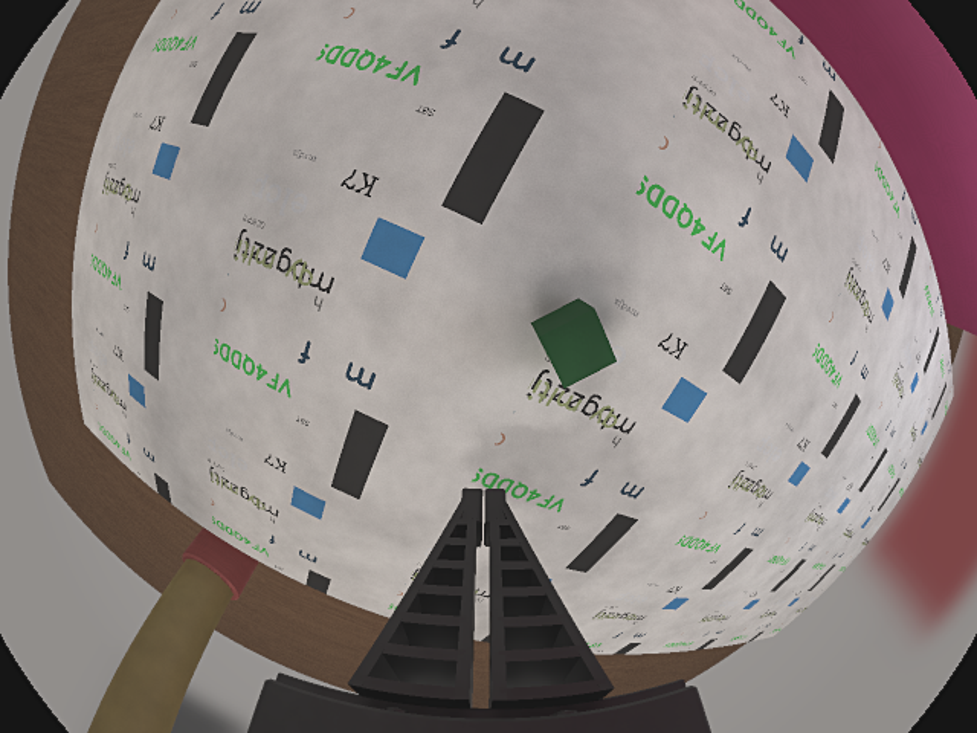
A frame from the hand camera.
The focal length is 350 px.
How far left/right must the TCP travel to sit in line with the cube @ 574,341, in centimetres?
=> 4.3 right
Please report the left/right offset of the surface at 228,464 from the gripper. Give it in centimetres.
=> 21.8 left
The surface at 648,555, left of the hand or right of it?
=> right
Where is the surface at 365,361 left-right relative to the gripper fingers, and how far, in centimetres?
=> 7.1 left
